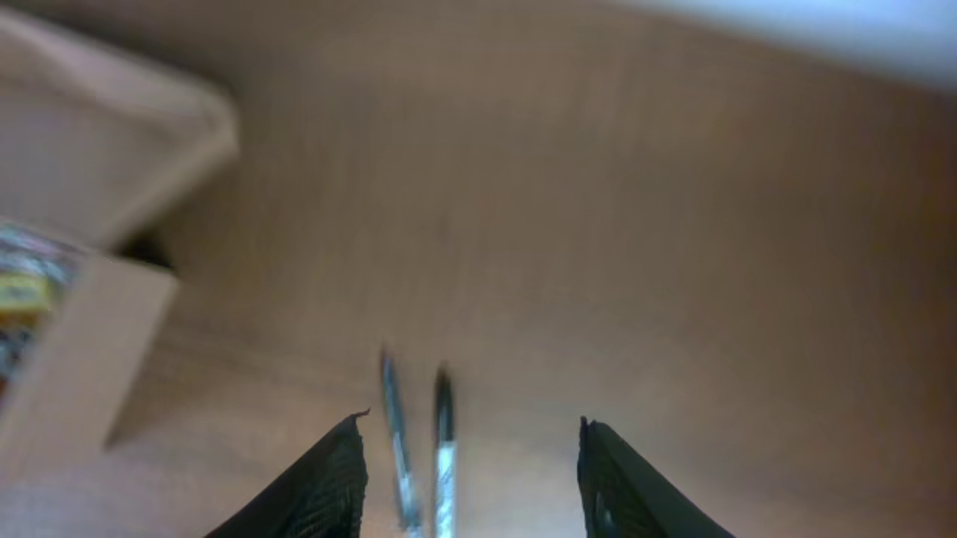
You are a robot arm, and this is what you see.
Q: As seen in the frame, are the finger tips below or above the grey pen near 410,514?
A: In the frame, the finger tips are above the grey pen near 410,514.
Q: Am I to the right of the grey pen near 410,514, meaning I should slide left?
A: Yes
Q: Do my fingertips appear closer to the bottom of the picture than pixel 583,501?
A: No.
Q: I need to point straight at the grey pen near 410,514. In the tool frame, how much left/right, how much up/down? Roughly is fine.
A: You'd move 0.05 meters to the left and 0.24 meters down.
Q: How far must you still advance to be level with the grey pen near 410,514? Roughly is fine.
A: That'd be 0.17 meters.
